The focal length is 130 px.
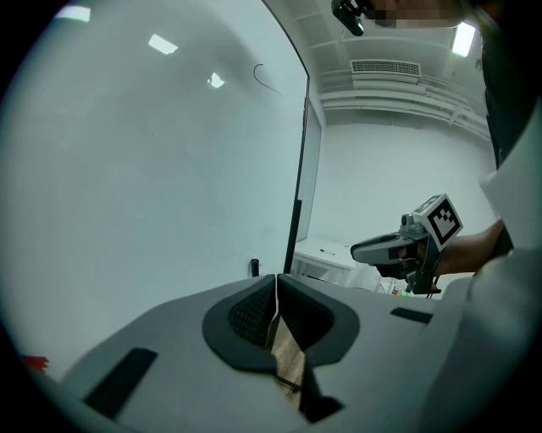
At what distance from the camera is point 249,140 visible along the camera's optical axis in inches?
8.04

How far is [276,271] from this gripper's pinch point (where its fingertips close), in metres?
0.310

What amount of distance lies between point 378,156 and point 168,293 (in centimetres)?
216.7

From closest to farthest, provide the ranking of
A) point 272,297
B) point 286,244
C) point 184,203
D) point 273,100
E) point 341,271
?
1. point 272,297
2. point 184,203
3. point 273,100
4. point 286,244
5. point 341,271

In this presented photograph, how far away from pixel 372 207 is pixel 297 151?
156.3 centimetres

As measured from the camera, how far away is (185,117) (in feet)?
0.357

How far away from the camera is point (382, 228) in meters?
1.348

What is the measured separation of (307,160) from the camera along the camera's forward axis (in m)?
1.333

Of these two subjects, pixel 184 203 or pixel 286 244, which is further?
pixel 286 244

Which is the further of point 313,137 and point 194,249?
point 313,137

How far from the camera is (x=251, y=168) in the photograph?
0.737ft

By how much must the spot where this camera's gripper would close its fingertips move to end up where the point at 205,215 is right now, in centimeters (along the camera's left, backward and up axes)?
(9.9, -5.0, 5.3)

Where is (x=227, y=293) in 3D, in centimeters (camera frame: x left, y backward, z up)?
(3.0, -7.4, -5.2)

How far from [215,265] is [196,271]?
3.3 cm

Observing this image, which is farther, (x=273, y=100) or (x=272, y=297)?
(x=273, y=100)

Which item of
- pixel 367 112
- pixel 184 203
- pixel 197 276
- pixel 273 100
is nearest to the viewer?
pixel 184 203

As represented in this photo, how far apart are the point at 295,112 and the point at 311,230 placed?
156.0 centimetres

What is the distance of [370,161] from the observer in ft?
4.580

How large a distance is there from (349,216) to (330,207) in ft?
0.899

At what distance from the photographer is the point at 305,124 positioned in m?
0.417

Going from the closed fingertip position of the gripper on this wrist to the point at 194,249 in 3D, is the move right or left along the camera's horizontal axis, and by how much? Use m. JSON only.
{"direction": "left", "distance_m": 0.113}

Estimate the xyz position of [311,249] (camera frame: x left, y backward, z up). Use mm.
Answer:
(-364, -1177, -329)

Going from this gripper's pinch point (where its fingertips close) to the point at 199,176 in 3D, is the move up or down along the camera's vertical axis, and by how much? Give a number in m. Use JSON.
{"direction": "up", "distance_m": 0.102}

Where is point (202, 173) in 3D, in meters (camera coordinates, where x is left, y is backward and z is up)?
(0.090, -0.147, 0.053)

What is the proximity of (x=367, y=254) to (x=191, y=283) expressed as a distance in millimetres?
272

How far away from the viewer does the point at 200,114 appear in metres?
0.122

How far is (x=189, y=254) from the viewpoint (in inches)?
5.71
